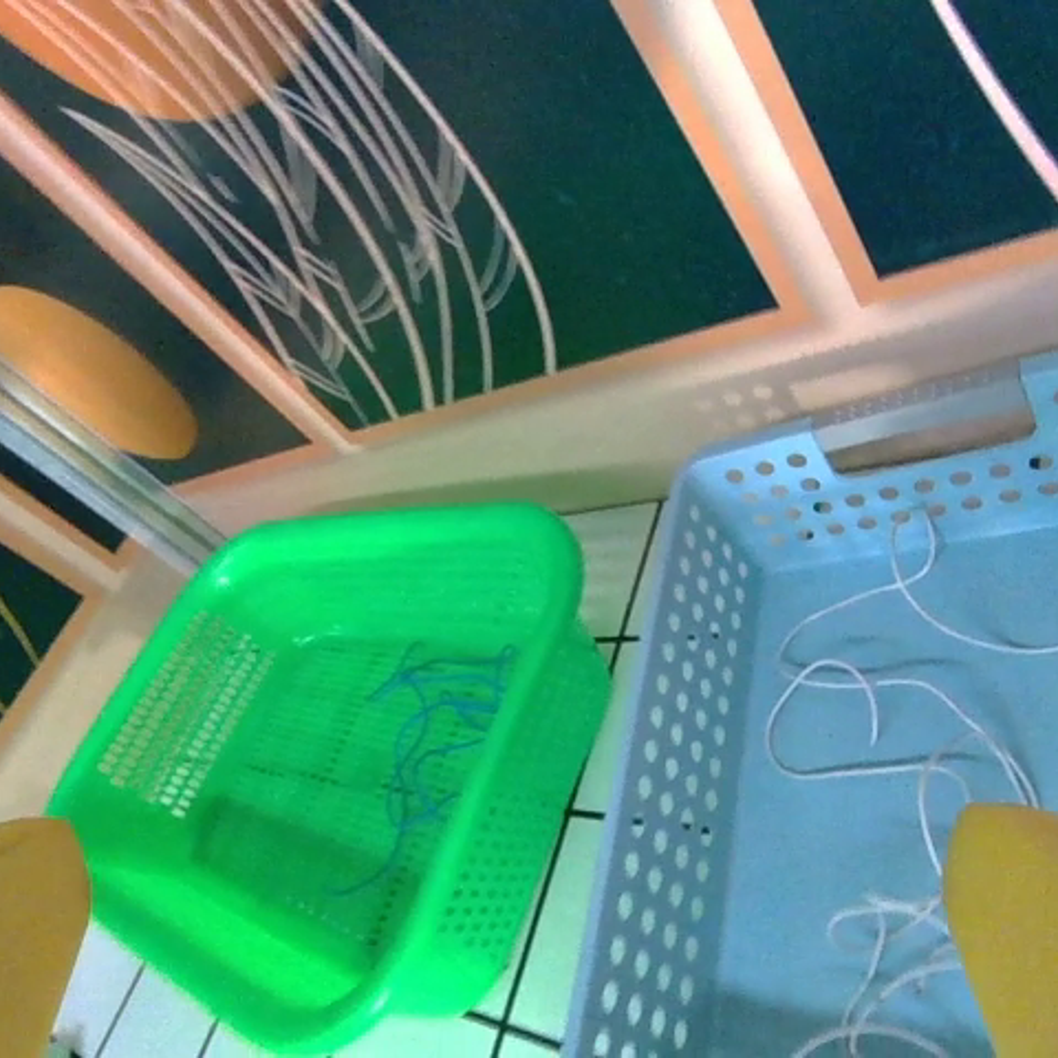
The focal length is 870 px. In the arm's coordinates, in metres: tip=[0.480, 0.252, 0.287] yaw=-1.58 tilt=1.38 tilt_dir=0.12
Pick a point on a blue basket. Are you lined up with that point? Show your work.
Blue basket: pixel (666, 882)
Where the gripper would land, going straight down: below the image
Gap right in the image: about -0.078 m
Gap up in the image: about 0.119 m
Image right, in the arm's axes = (cos(yaw), sin(yaw)) = (cos(-1.58), sin(-1.58)) = (-0.009, -1.000)
Image up, in the arm's axes = (-sin(yaw), cos(yaw)) = (1.000, -0.009)
Move = gap right * image right + gap up * image up = -0.078 * (-0.009, -1.000) + 0.119 * (1.000, -0.009) = (0.120, 0.077) m
Goal = tip + move = (0.480, 0.252) + (0.120, 0.077) = (0.600, 0.329) m
Distance to move = sqrt(0.120^2 + 0.077^2) = 0.143 m
Lined up (within 0.02 m)? 0.143 >= 0.02, so no
